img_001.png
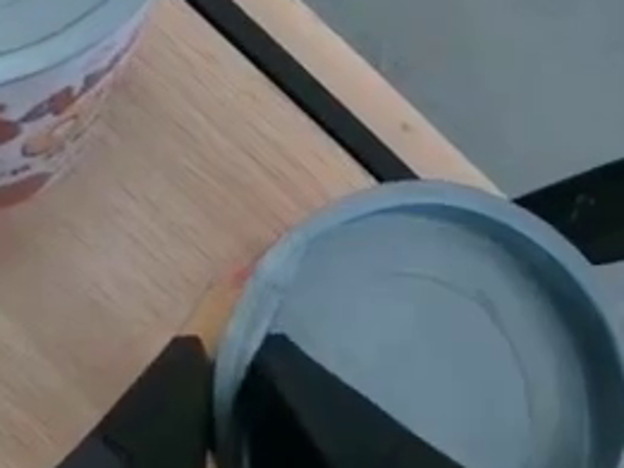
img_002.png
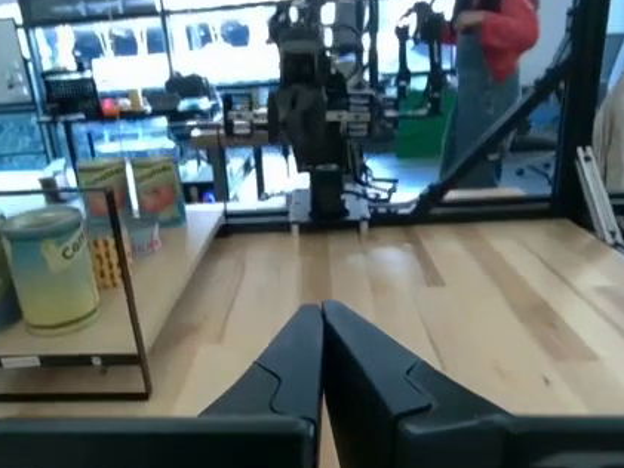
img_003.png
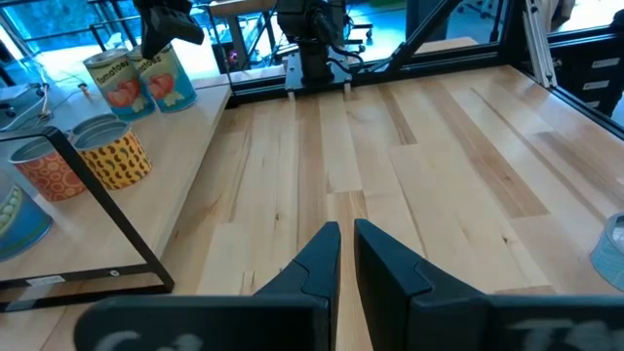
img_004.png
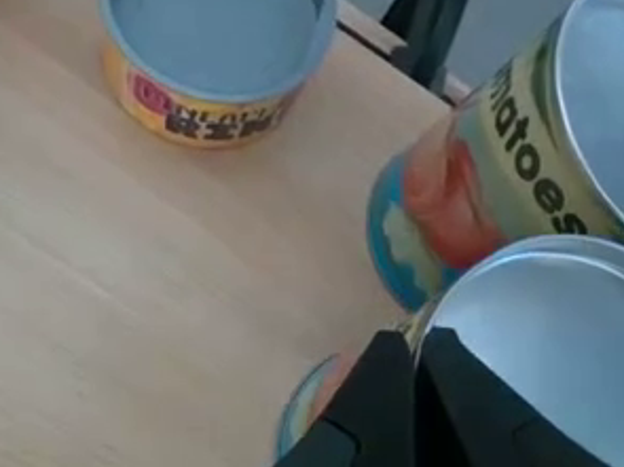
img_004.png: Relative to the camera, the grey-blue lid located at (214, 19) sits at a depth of 8 inches.
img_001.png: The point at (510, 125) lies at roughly 47 inches from the camera.
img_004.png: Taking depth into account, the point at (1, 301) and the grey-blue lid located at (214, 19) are 4 inches apart.
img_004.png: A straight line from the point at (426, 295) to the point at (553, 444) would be 5 inches long.
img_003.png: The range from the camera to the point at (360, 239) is 4 inches.
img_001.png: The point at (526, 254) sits 5 inches from the camera.
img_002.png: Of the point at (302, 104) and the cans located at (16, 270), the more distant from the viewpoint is the point at (302, 104).
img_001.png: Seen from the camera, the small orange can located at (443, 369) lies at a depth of 5 inches.
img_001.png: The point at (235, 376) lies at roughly 4 inches from the camera.
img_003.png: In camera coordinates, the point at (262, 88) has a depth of 25 inches.
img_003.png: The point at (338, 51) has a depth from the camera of 23 inches.
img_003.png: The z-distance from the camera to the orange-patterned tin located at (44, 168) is 14 inches.
